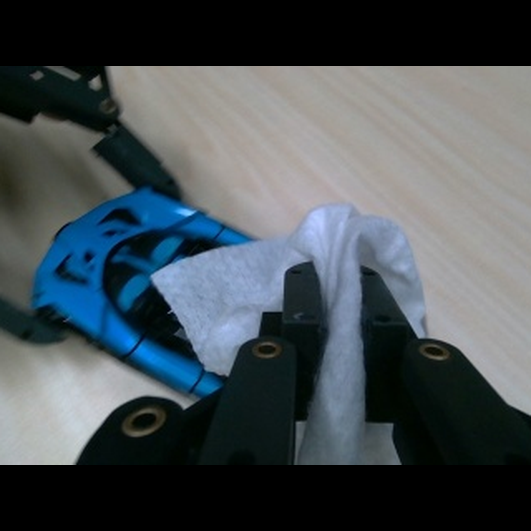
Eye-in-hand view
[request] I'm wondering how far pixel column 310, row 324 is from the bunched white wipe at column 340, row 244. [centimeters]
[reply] roughly 3.2 centimetres
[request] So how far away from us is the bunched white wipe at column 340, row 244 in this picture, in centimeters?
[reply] roughly 9.8 centimetres
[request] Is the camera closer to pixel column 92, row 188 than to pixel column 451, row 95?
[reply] yes
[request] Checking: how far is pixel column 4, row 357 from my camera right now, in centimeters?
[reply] roughly 14.8 centimetres
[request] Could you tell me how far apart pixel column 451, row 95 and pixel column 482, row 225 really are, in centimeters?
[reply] roughly 10.2 centimetres
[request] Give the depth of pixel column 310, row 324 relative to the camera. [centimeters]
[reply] roughly 7.3 centimetres
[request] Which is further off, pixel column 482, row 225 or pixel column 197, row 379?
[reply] pixel column 482, row 225
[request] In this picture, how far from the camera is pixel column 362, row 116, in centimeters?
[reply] roughly 21.4 centimetres
